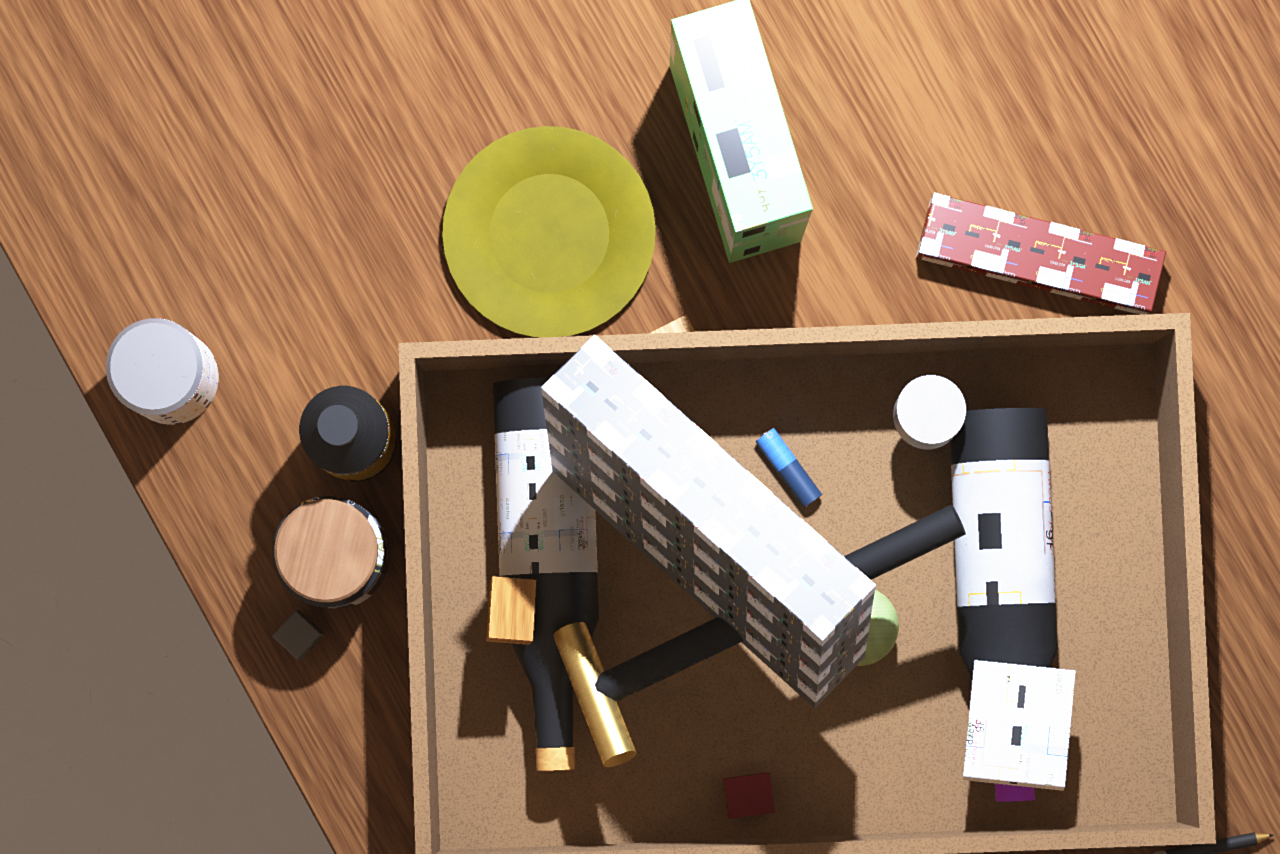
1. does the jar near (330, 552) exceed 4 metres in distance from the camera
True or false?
false
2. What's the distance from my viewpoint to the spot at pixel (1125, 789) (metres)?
2.84 metres
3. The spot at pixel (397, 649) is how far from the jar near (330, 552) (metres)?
0.13 metres
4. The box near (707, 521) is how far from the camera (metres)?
2.57 metres
